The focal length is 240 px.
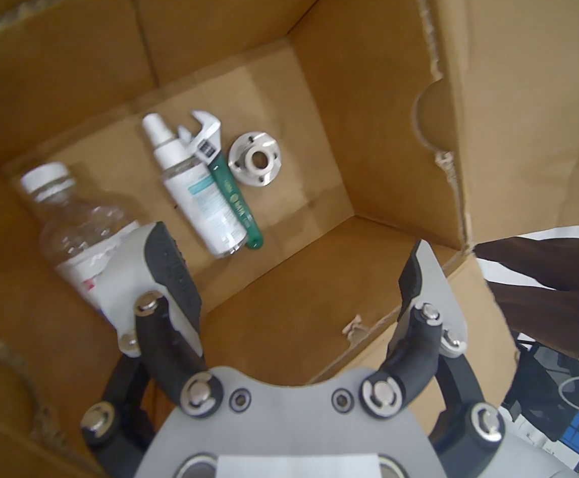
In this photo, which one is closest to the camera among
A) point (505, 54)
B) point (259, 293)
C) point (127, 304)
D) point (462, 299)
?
point (127, 304)

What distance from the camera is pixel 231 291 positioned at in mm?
289

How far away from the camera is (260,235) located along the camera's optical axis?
0.926 feet

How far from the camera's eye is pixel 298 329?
212 millimetres

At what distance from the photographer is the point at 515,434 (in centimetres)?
34.0

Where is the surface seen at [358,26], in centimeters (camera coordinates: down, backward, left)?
(-16.0, -16.9, -5.2)

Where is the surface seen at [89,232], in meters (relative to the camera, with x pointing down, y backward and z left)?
(-0.005, -0.184, 0.157)

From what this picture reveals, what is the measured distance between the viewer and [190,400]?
5.6cm

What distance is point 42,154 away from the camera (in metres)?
0.186

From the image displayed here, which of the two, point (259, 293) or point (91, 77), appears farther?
point (259, 293)

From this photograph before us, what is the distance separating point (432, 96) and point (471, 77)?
0.080ft

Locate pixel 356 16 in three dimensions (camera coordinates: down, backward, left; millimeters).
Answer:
(-165, -166, -50)

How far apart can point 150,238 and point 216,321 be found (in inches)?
7.79

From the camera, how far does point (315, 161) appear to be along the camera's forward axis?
286 mm

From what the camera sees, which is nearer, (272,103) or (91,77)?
(91,77)

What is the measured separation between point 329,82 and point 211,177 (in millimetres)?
148

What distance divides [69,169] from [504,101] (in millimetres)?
335

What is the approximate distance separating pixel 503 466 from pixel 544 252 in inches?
30.15

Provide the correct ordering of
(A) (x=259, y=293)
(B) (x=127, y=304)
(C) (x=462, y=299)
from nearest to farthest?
(B) (x=127, y=304), (C) (x=462, y=299), (A) (x=259, y=293)

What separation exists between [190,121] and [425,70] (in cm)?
19.7

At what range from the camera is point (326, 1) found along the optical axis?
17.5cm

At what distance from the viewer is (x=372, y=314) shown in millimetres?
191
